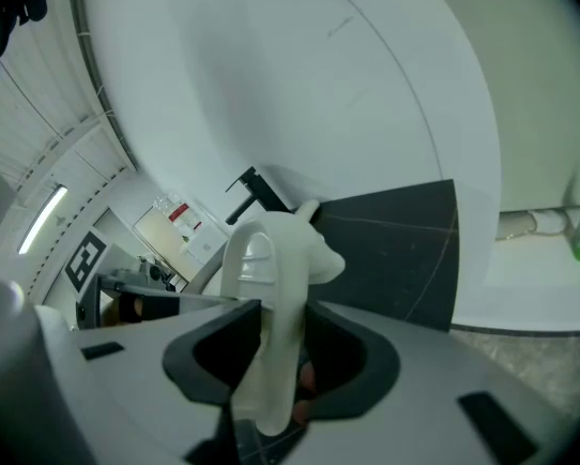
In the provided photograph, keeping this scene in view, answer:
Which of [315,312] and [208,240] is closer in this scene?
[315,312]

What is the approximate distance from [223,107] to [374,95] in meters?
0.349

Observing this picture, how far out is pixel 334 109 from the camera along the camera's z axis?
0.212 metres

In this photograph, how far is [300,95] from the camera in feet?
0.716

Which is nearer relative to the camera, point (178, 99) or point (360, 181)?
point (360, 181)

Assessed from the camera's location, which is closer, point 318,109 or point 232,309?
point 232,309

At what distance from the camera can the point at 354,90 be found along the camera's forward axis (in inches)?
6.78

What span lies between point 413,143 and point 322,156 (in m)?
0.164

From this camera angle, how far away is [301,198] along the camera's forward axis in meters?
0.440

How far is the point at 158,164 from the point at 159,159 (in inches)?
8.25

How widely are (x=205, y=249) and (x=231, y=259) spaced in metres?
1.319

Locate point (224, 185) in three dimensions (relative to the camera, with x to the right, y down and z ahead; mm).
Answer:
(-294, -205, 667)

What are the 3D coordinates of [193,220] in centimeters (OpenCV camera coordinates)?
(-81.5, -9.3, 123.0)

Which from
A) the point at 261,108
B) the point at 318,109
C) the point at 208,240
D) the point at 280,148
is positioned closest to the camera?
the point at 318,109

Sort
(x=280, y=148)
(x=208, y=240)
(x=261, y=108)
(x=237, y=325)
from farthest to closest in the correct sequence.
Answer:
(x=208, y=240)
(x=280, y=148)
(x=261, y=108)
(x=237, y=325)

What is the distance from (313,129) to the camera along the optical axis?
0.259 m

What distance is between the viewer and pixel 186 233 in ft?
4.083

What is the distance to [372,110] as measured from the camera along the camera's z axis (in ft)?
0.597

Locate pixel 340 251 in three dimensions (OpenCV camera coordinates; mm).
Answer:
(80, 30, 251)

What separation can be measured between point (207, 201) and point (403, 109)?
45.71 inches

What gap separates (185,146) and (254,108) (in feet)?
1.720

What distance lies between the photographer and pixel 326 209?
36.5cm

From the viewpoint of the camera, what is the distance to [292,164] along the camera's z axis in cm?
35.8
